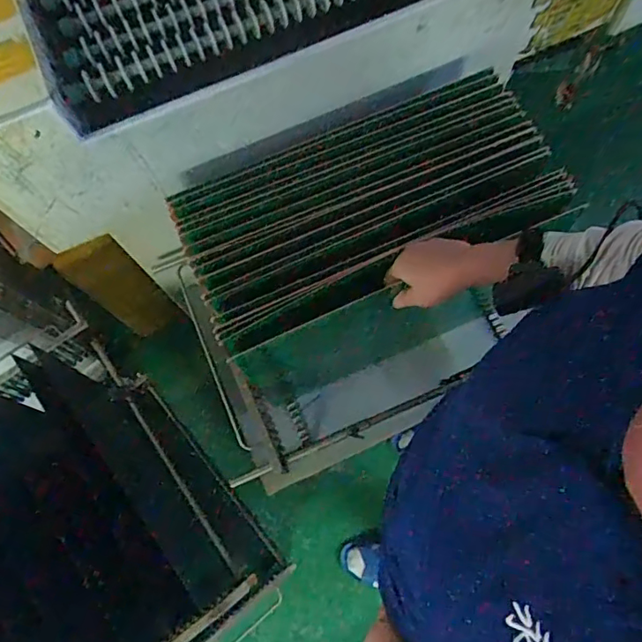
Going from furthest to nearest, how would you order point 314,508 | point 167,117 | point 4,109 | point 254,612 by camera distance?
point 314,508, point 254,612, point 167,117, point 4,109

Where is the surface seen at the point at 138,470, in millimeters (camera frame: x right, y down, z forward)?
(-398, 325, 1181)

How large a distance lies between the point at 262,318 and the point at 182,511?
0.704 m

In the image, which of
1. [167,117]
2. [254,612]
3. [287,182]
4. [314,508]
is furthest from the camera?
[314,508]

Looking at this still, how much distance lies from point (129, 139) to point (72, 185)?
0.112m

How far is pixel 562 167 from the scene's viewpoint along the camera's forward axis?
0.738 metres

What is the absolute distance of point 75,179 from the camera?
2.443 feet

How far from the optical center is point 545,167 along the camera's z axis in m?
0.744

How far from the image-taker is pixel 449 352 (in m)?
1.098

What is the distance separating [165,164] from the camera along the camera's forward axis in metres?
0.790

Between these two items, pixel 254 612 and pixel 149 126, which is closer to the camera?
pixel 149 126

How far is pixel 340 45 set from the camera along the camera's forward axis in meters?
0.728

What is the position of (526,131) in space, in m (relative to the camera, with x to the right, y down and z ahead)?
(0.285, -0.262, 0.751)

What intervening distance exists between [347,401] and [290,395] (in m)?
0.120

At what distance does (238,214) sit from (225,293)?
0.119 m

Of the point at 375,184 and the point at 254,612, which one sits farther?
the point at 254,612

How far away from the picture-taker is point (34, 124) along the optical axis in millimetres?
634

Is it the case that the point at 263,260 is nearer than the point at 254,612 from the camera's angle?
Yes

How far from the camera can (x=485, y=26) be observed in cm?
78.2

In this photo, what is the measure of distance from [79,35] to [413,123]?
49.6 cm

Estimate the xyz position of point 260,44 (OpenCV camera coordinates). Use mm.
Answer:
(-90, -412, 809)

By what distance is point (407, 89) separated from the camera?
867mm

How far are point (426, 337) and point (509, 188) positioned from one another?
399 mm
